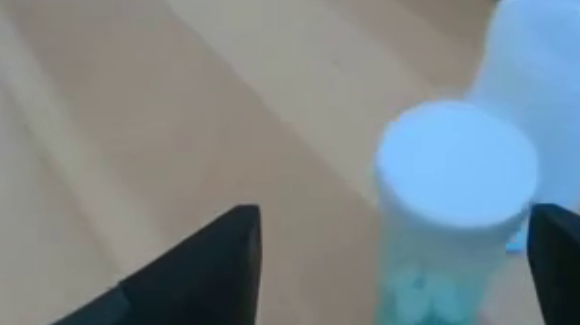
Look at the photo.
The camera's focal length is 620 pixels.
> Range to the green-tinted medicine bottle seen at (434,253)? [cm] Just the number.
10.2
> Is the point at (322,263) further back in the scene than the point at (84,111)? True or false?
False
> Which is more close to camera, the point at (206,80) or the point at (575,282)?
point at (575,282)
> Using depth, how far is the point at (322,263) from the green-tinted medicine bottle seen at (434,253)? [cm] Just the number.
5.8
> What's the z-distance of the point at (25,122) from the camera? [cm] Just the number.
19.3
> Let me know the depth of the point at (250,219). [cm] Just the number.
9.8
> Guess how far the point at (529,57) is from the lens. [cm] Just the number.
11.5
